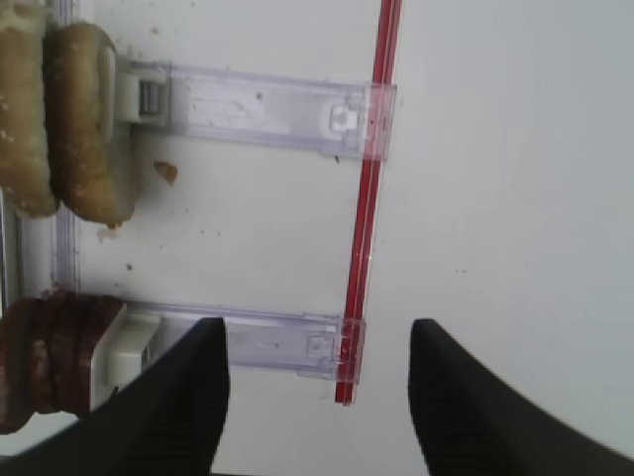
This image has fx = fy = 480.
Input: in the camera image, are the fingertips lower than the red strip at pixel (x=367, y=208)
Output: Yes.
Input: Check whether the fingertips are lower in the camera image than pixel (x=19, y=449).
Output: No.
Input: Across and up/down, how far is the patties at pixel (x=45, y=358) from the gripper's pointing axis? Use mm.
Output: It's 125 mm left and 65 mm down.
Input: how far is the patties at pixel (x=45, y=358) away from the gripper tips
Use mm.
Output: Around 165 mm to the patties at pixel (x=45, y=358).
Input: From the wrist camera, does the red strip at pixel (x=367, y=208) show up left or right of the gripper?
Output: I'd say right.
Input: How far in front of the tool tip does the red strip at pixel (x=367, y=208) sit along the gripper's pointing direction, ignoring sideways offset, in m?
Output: It's 0.154 m.
